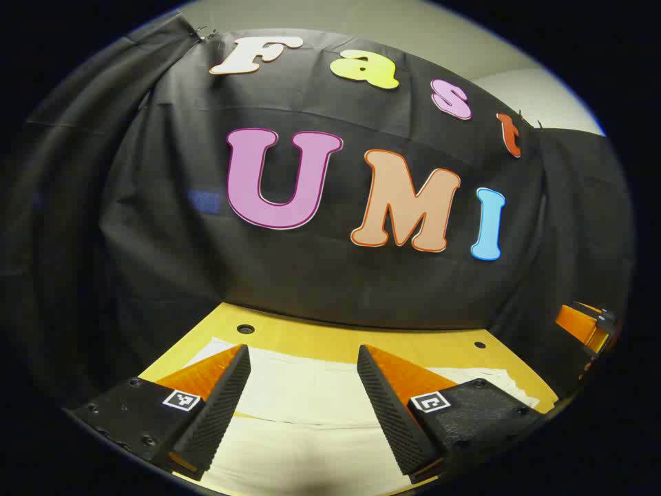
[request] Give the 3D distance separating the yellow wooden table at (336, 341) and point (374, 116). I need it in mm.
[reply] 766
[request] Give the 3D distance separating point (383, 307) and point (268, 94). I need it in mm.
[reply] 863
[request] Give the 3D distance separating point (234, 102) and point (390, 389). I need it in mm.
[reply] 803
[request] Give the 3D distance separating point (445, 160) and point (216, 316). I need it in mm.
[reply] 919
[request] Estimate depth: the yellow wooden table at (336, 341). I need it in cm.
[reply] 57.1
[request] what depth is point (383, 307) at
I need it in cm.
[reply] 68.3
